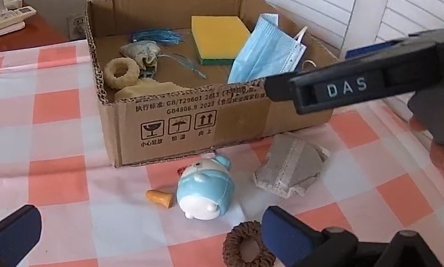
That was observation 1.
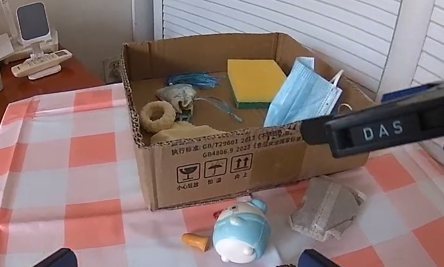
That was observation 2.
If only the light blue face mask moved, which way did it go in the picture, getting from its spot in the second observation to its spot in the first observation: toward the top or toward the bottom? toward the top
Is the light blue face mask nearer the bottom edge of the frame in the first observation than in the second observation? no
